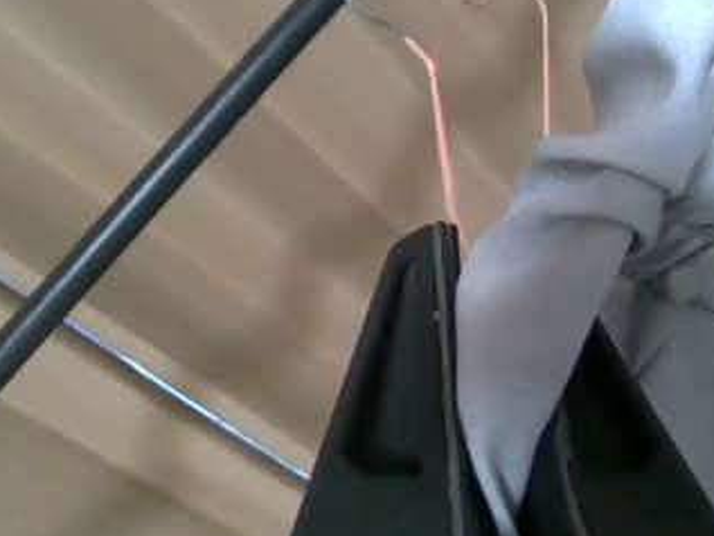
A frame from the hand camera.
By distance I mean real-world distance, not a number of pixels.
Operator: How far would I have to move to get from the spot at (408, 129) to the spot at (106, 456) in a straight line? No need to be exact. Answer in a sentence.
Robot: The real-world distance between the spot at (408, 129) and the spot at (106, 456) is approximately 389 millimeters.
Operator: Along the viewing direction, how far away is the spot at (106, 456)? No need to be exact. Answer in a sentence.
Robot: Looking through the camera, the spot at (106, 456) is about 648 millimeters away.
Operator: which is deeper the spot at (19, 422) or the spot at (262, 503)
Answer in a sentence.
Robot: Seen from the camera, of the spot at (19, 422) and the spot at (262, 503) the further one is the spot at (262, 503).
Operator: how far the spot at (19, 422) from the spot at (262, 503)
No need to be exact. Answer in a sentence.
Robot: The spot at (19, 422) and the spot at (262, 503) are 240 millimeters apart.
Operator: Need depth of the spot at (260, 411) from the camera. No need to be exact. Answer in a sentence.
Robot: Seen from the camera, the spot at (260, 411) lies at a depth of 685 millimeters.
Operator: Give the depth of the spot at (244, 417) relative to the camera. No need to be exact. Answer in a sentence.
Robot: Looking through the camera, the spot at (244, 417) is about 682 millimeters away.
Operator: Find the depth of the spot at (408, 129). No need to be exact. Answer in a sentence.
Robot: The estimated depth of the spot at (408, 129) from the camera is 638 millimeters.
